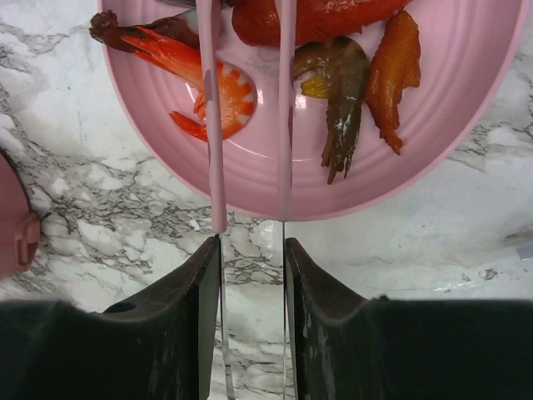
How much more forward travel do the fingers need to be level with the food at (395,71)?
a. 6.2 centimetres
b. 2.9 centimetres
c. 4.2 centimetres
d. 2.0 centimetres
a.
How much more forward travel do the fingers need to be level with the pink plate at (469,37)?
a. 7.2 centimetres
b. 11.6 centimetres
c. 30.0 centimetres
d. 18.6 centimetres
a.
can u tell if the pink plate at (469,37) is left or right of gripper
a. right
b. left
a.
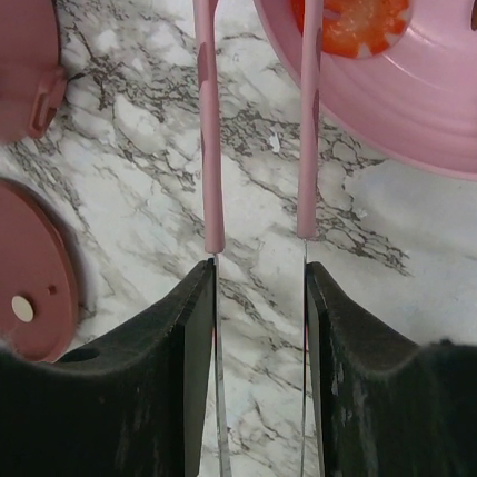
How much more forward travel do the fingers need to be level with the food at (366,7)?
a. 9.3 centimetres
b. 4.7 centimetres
a.
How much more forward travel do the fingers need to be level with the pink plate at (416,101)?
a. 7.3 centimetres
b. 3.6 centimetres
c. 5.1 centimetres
a.
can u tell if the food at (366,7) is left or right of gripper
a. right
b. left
a.
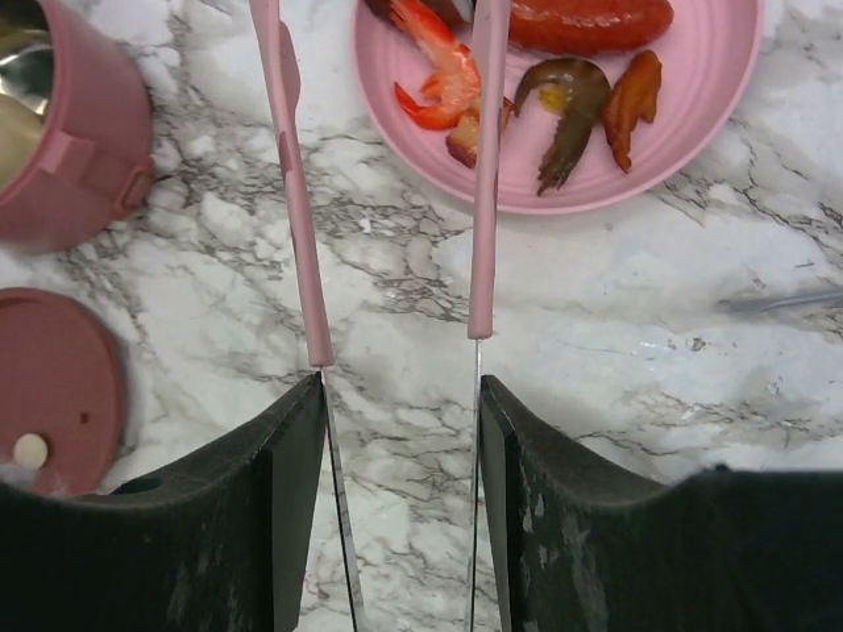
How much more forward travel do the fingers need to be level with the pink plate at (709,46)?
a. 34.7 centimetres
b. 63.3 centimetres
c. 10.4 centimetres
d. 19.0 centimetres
d.
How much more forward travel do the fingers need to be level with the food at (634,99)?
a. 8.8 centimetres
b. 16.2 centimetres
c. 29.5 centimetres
b.
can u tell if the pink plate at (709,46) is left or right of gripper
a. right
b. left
a.
